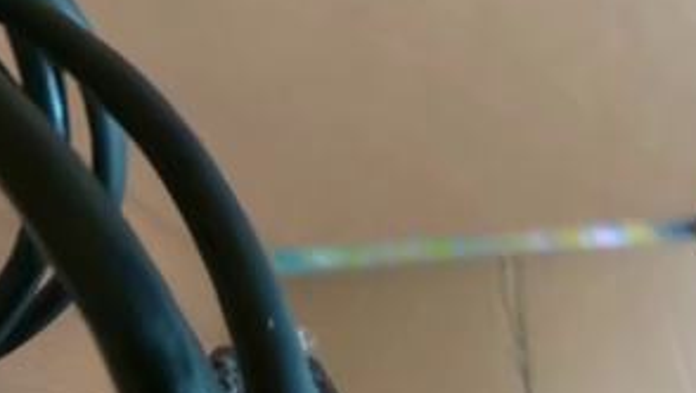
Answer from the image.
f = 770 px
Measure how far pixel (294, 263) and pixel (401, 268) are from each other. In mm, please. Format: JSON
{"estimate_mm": 167}
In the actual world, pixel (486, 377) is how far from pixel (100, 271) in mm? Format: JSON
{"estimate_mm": 1045}
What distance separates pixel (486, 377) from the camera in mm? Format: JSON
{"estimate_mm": 1065}
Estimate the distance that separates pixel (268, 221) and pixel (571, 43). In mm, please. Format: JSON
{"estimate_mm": 507}
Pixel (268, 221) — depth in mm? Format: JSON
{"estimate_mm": 1056}
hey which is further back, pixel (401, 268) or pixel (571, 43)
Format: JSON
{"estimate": "pixel (401, 268)"}
